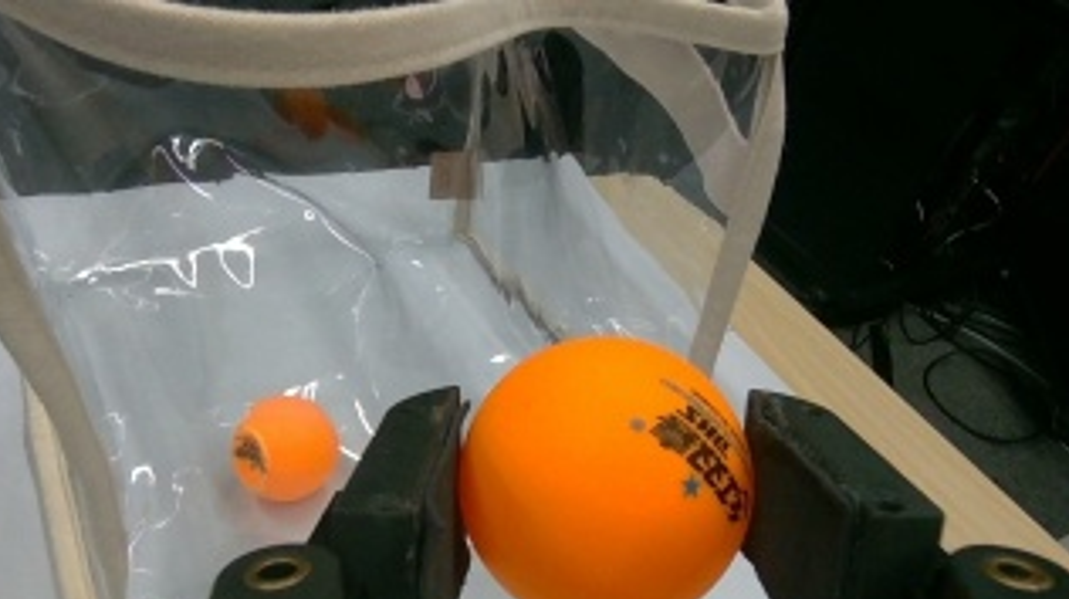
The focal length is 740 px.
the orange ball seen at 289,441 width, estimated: 37 mm
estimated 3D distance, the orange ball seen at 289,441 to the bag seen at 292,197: 185 mm
